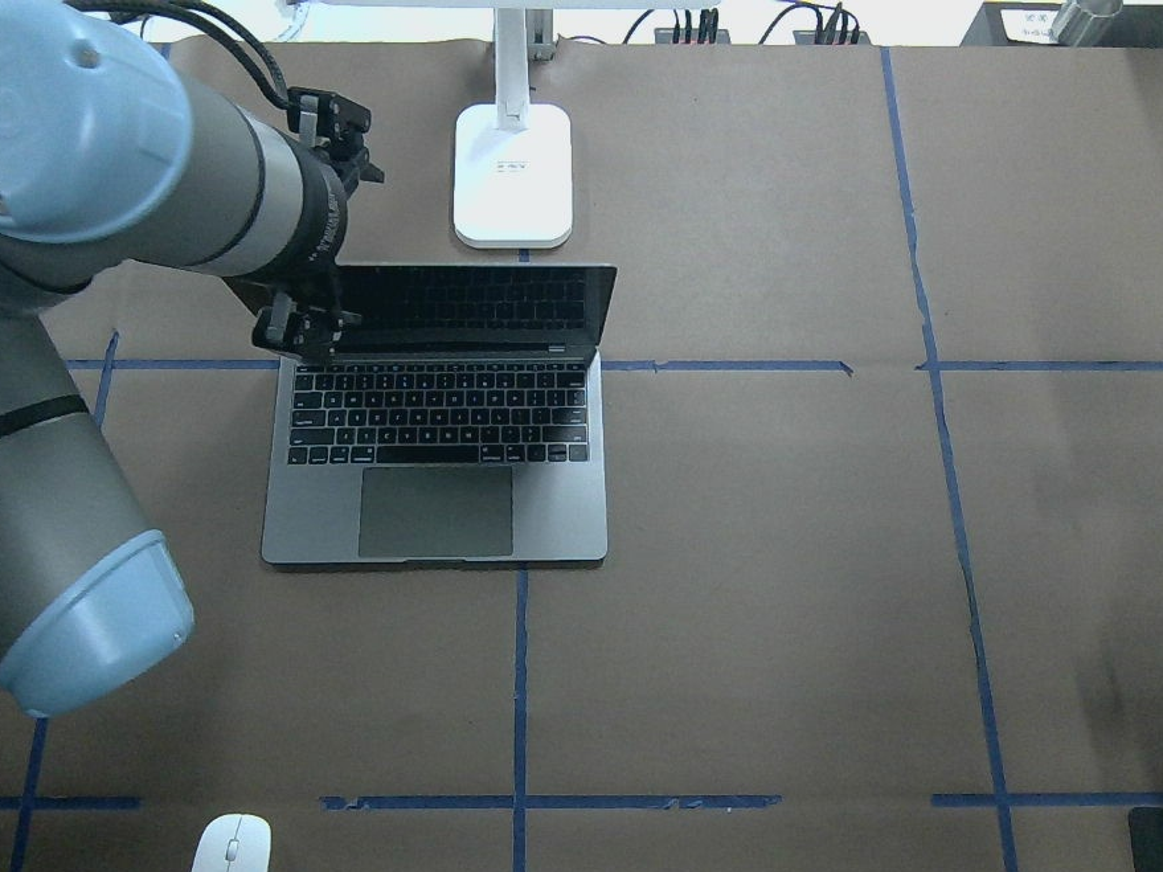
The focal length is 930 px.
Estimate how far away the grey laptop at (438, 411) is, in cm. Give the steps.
Edges: (273, 411), (602, 411)
Actual size ≈ 31.0 cm
Size in pixels = 602 - 273 = 329 px
Depth = focal length · actual size / size in pixels = 930 · 31.0 / 329 = 87.6 cm
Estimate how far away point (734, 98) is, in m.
1.015
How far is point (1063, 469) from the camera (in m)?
0.863
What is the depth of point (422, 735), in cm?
77.5
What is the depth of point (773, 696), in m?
0.789
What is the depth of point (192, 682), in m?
0.790
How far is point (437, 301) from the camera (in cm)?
89.3
